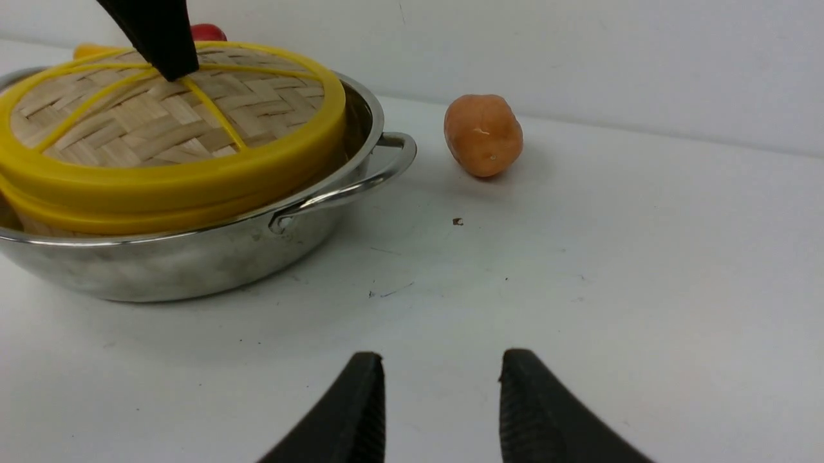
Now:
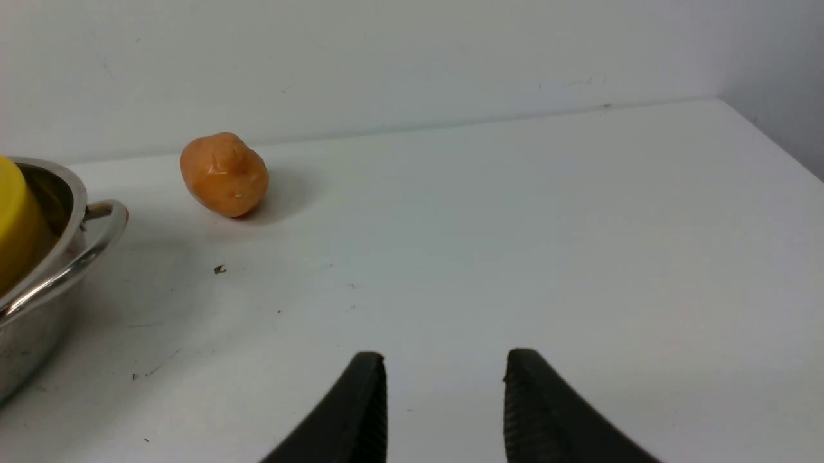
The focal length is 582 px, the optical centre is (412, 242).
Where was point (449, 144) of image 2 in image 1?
[712, 161]
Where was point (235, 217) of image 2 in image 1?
[480, 177]
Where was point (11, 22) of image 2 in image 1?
out of view
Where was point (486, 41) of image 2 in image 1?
[794, 62]
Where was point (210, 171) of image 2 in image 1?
[475, 128]
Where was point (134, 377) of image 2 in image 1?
[371, 292]
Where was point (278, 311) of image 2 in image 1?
[505, 276]
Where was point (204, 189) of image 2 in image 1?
[463, 144]
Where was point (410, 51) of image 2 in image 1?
[702, 55]
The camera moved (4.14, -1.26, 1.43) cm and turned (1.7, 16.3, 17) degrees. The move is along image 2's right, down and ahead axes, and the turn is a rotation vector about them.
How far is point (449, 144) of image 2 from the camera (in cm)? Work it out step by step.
Match in image 1: (712, 161)
Lens distortion: small
Corrected for the turn = (712, 161) rotated by (-1.7, -16.3, -17) degrees = (496, 132)
Disparity in x = 496 - 449 = 47 px
Pixels from centre = 496 - 412 = 84 px
Depth = (focal length * move right - pixels from centre * move ahead) / disparity = (582 * 4.14 - 84 * 1.43) / 47 = (2409.48 - 120.12) / 47 = 2289.36 / 47 = 48.7 cm
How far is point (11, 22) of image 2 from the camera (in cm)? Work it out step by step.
Match in image 1: out of view, so can't triangulate
Depth ≈ 45.1 cm
